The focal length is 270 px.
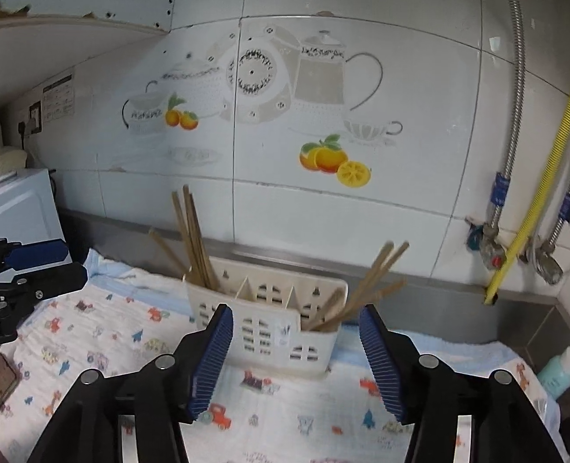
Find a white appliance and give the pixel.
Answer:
(0, 215)

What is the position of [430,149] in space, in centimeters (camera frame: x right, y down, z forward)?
(19.2, -11.2, 31.3)

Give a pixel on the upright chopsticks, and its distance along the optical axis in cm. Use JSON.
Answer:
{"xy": [194, 237], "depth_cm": 33.4}

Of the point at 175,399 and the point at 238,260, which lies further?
the point at 238,260

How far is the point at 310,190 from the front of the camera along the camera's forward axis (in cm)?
38.5

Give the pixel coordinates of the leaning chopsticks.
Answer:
(365, 286)

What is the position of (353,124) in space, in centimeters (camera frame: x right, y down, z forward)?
(8.8, -14.1, 32.8)

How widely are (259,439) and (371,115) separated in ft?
1.419

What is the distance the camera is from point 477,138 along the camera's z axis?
0.284m

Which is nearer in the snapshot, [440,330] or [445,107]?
[445,107]

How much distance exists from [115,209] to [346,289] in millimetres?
491

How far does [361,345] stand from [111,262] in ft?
1.759

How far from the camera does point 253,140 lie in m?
0.371

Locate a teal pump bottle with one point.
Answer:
(564, 365)

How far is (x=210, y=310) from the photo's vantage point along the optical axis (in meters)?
0.316

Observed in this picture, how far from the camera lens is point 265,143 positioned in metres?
0.369

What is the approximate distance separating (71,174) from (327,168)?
0.601 metres

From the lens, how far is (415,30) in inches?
9.72

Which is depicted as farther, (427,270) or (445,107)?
(427,270)

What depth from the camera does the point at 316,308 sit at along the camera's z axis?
349 mm

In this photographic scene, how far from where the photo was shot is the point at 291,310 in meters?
0.280
